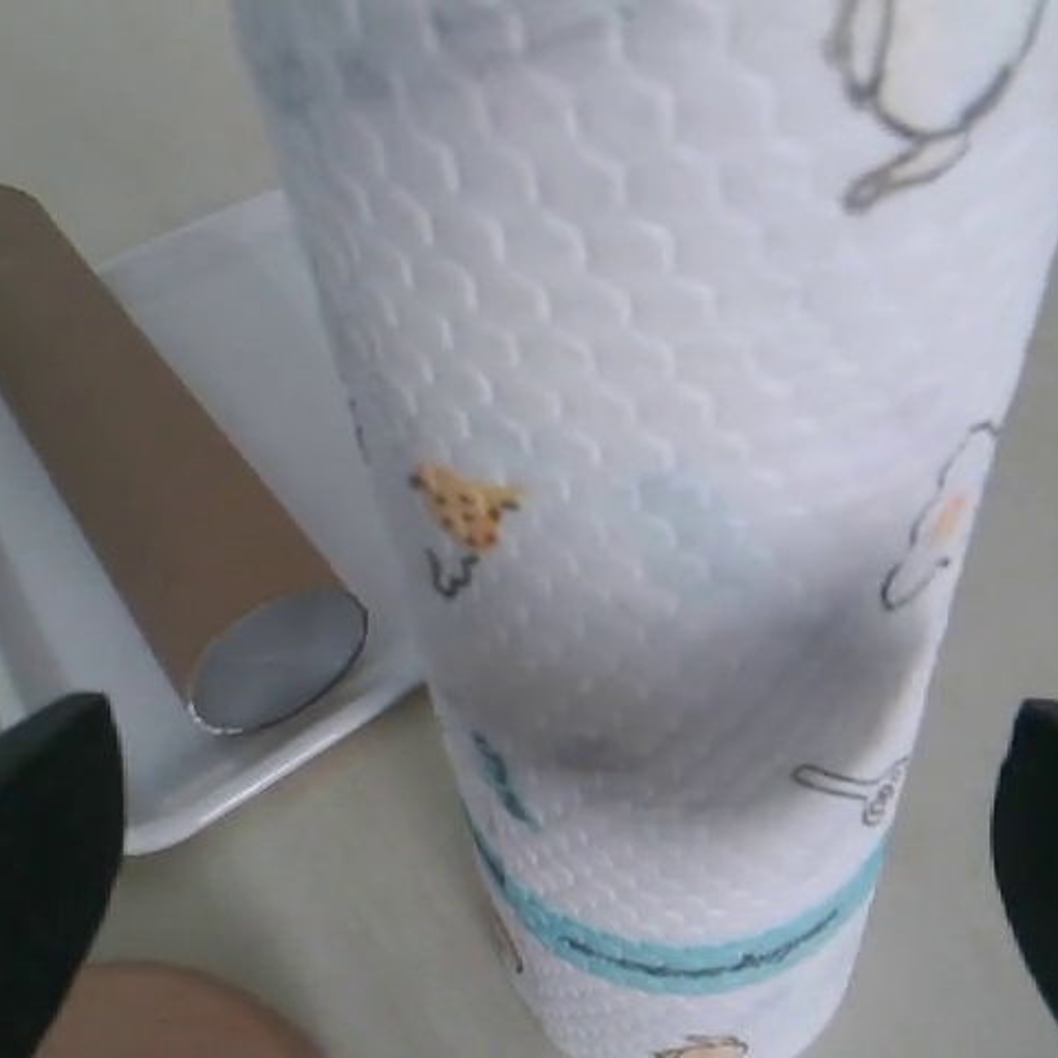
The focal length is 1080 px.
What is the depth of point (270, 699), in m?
0.30
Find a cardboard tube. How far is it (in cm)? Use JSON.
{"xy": [247, 616], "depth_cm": 27.4}
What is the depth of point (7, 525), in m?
0.37
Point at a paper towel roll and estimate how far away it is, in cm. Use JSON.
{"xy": [682, 274], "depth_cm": 8.7}
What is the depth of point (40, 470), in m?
0.39
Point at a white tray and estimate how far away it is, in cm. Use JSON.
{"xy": [217, 292], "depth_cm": 45.3}
